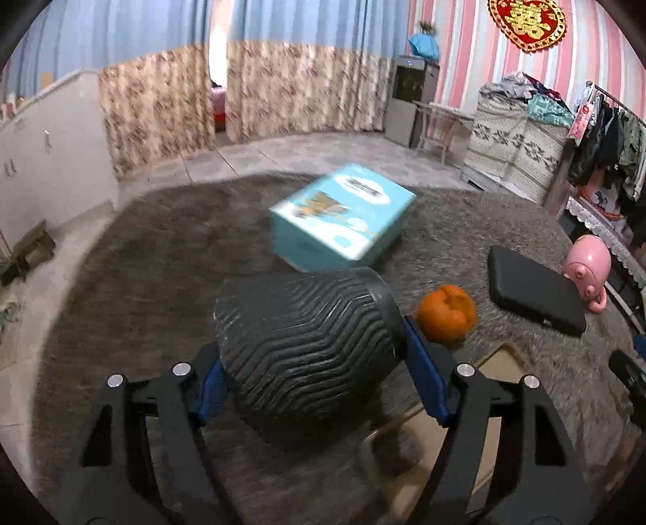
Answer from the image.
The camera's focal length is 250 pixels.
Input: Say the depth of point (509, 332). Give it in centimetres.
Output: 16.5 centimeters
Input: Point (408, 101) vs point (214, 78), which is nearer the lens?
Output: point (214, 78)
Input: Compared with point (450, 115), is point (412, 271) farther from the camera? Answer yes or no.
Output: no
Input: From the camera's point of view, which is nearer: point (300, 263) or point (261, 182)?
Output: point (300, 263)
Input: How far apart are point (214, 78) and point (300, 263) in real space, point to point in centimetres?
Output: 218.5 centimeters
